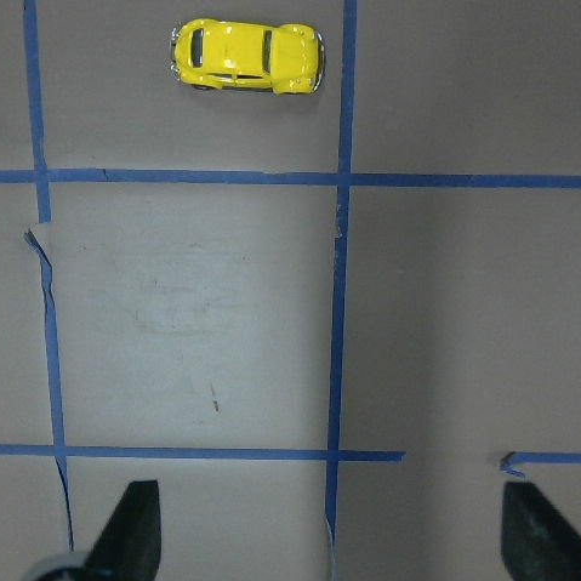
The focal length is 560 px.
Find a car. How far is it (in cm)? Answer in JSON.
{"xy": [246, 57], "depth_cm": 40.2}
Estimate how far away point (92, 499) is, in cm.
51.0
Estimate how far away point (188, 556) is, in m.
0.522
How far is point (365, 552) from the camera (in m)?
0.520
